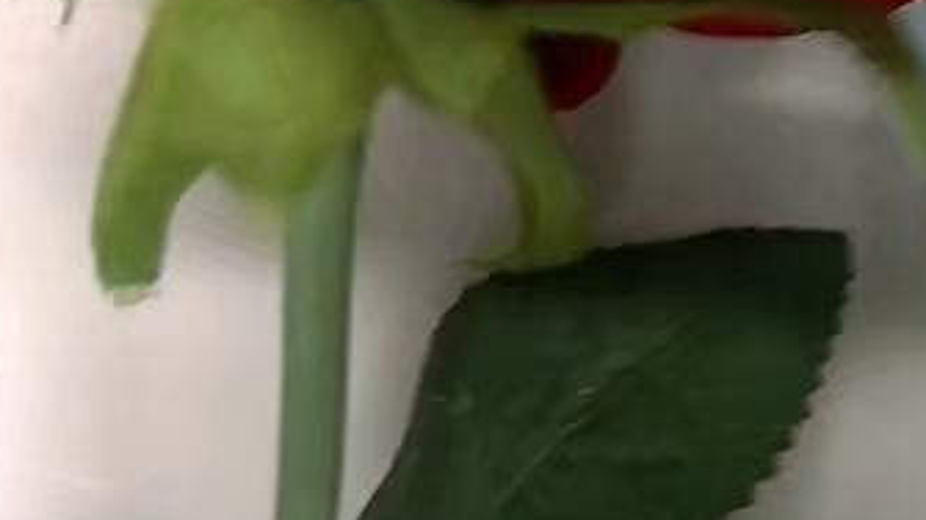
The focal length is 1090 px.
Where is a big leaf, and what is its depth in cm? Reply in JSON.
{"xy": [573, 443], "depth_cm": 9.5}
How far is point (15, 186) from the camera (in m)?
0.107
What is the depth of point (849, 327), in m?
0.105
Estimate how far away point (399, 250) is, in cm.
10.6
